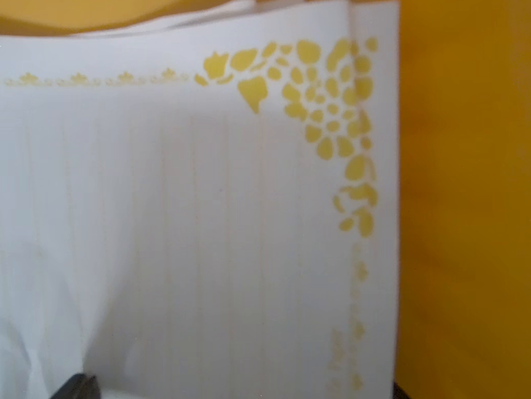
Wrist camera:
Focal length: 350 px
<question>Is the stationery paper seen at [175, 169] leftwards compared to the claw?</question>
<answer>Yes</answer>
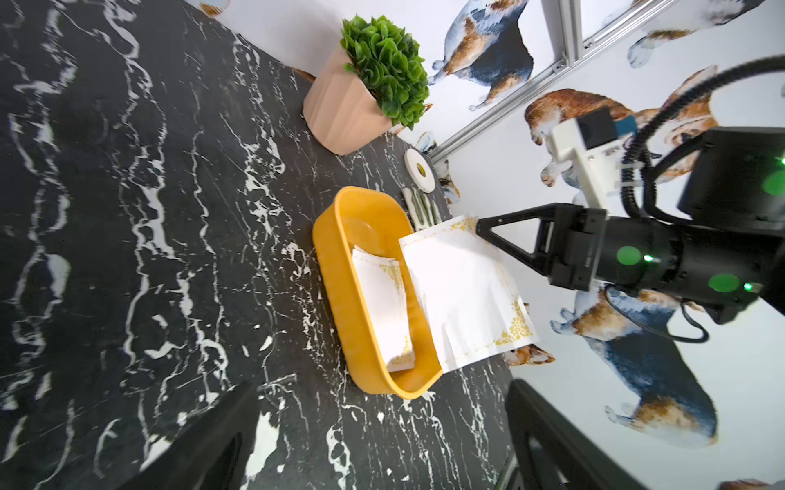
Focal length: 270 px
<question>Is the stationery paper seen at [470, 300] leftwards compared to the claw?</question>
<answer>No</answer>
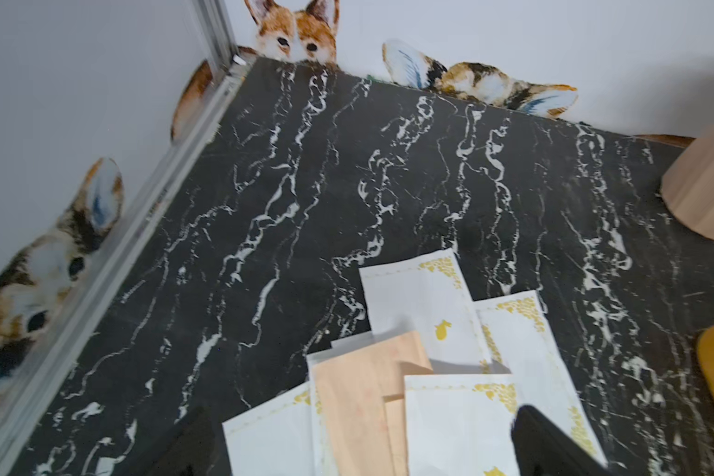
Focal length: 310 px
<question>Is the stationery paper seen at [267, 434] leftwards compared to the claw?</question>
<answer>Yes</answer>
